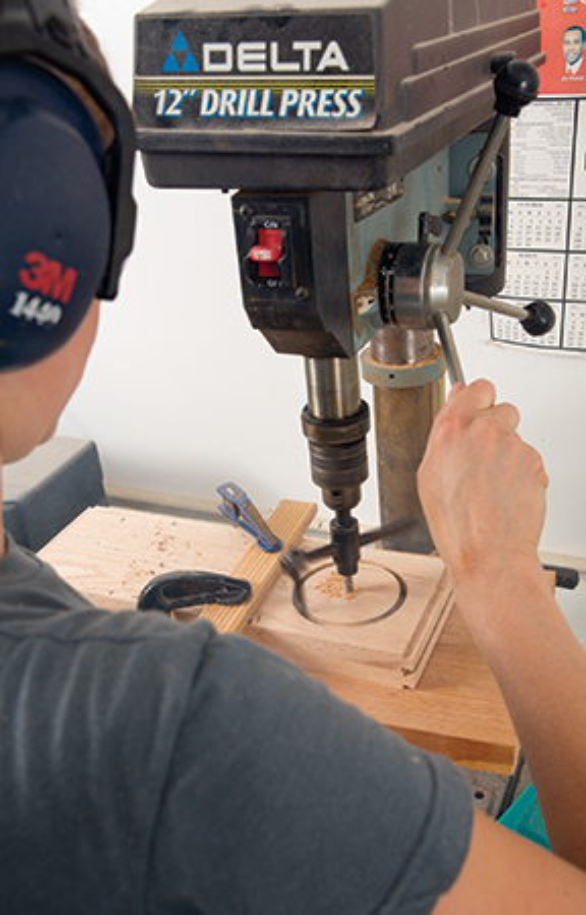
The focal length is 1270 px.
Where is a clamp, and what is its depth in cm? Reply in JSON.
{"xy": [247, 517], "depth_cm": 128.0}
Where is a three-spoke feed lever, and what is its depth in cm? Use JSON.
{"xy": [440, 267], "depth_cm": 98.6}
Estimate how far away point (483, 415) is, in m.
0.959
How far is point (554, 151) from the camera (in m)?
1.514
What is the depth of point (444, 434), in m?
0.958
